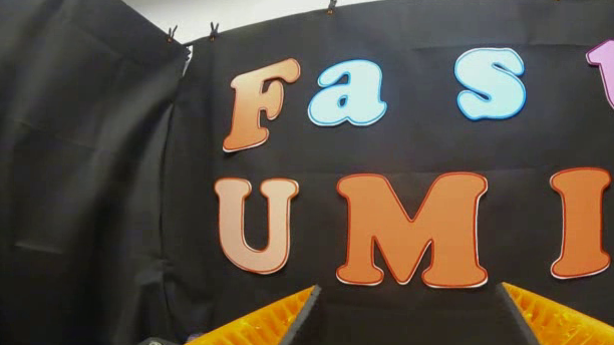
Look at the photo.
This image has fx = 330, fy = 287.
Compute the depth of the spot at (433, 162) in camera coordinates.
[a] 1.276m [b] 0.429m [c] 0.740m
c

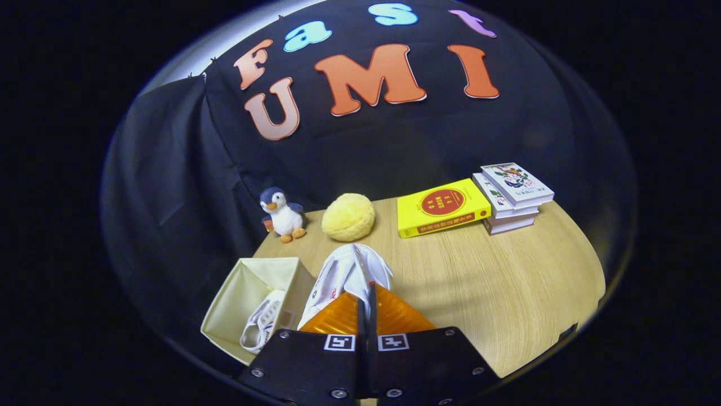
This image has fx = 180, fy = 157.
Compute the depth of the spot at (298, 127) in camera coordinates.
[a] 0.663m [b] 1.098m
a

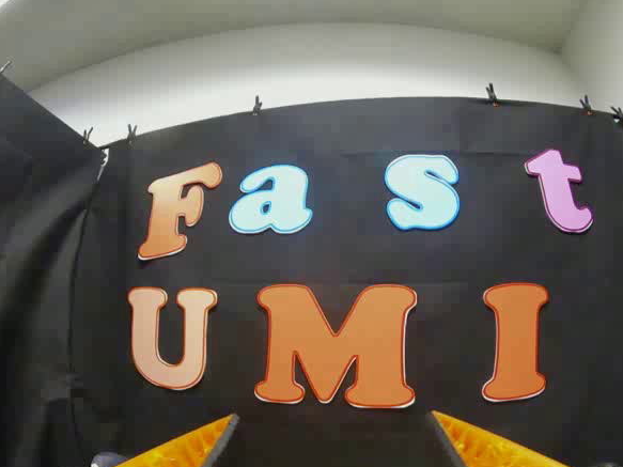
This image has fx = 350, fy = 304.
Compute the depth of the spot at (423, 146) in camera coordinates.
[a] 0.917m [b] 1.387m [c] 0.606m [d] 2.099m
a

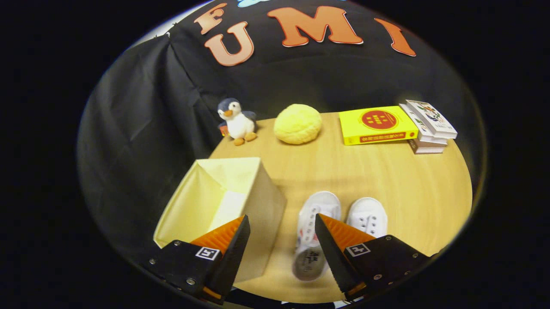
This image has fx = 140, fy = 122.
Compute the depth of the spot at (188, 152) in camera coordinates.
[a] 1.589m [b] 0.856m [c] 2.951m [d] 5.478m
b

